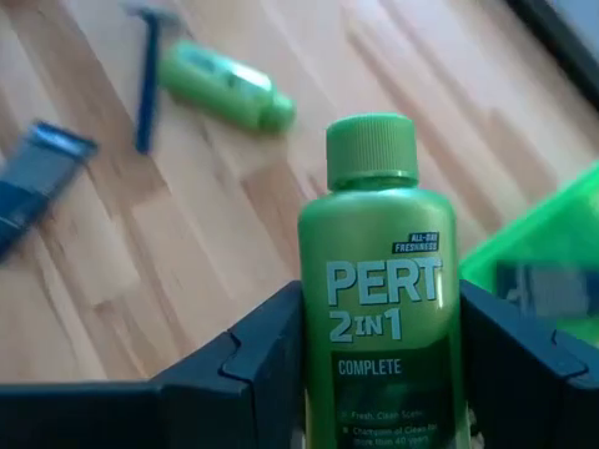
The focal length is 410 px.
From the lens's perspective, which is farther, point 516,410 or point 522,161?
point 522,161

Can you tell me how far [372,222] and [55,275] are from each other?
0.27 m

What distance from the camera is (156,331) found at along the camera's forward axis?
27.0 cm

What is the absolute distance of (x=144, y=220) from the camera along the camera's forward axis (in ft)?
0.95

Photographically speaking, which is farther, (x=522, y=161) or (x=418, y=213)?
(x=522, y=161)

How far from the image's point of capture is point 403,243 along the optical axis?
3.13 inches

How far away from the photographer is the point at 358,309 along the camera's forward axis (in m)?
0.08

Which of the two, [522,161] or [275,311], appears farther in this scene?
[522,161]

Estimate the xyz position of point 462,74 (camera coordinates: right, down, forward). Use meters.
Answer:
(0.131, -0.121, 0.311)

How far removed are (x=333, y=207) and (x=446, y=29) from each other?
1.008 ft

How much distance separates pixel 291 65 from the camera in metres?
0.32

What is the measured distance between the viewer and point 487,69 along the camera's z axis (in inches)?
12.26

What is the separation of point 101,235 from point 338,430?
0.25m

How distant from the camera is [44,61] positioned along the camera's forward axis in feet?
1.05

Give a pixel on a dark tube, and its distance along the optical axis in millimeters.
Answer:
[577, 289], 243 millimeters

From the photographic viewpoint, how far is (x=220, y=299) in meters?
0.27

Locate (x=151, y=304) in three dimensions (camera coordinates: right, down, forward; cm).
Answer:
(-9.5, 5.2, 27.4)

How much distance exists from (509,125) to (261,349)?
0.30m
